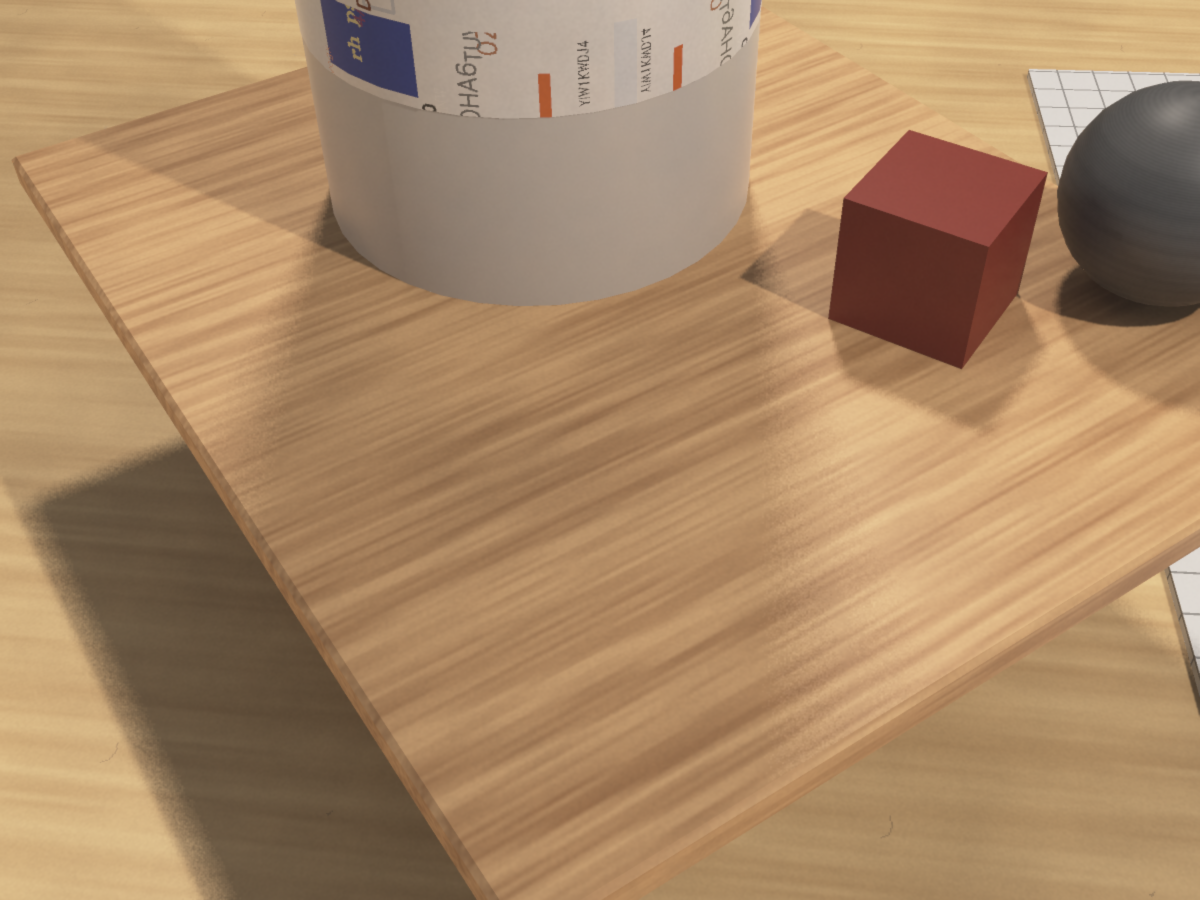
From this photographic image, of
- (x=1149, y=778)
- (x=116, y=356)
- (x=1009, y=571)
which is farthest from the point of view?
(x=116, y=356)

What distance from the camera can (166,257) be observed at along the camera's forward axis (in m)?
0.271

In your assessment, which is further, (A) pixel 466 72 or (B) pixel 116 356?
(B) pixel 116 356

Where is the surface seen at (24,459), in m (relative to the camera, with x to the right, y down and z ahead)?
(-0.140, 0.002, 0.332)

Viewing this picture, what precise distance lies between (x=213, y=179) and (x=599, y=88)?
10.4 centimetres

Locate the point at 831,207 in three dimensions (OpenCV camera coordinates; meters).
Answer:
(0.047, -0.050, 0.280)

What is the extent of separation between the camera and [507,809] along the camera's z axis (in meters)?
0.181

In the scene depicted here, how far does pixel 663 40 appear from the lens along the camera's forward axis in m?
0.228

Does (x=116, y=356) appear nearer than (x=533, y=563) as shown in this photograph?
No

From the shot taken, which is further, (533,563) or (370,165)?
(370,165)

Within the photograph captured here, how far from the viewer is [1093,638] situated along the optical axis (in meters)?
0.288

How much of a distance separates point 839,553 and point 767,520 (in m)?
0.013

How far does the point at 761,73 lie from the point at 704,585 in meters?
0.158

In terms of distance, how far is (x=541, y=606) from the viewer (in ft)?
0.674

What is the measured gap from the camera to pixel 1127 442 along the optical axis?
0.751ft

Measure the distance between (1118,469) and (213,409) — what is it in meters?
0.154

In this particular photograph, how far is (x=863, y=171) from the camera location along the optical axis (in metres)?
0.289

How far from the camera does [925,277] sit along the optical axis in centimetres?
23.5

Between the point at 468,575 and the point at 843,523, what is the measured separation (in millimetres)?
60

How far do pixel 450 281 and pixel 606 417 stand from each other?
4.5 centimetres

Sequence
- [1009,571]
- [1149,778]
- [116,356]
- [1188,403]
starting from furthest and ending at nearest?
[116,356], [1149,778], [1188,403], [1009,571]

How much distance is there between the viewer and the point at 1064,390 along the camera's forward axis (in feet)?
0.783

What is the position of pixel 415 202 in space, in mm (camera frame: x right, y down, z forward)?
(-34, -45, 248)
